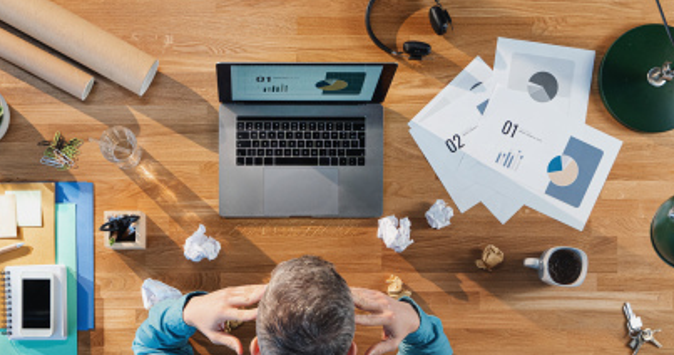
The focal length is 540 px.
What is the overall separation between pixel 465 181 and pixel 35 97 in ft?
3.77

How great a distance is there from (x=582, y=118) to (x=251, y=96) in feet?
2.86

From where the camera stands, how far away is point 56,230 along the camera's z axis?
1.36 meters

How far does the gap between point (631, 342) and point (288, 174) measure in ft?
3.25

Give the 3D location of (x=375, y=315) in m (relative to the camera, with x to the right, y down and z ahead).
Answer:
(0.09, 0.31, 1.18)

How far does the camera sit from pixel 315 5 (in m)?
1.44

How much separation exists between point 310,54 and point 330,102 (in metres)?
0.17

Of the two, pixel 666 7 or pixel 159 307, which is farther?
pixel 666 7

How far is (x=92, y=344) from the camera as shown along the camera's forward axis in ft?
4.44

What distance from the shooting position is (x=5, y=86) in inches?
54.8

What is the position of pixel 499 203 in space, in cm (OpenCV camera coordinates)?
(43, 7, 143)

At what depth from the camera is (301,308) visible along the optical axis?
0.90 meters

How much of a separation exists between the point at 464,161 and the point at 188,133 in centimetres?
73

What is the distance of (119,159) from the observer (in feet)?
4.54

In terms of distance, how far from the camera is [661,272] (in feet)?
4.72

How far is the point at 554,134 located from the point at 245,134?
0.82 meters

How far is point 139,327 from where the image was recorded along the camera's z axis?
1281mm

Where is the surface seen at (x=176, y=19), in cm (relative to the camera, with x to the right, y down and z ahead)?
(-42, -41, 142)

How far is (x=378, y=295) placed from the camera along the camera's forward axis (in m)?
1.23
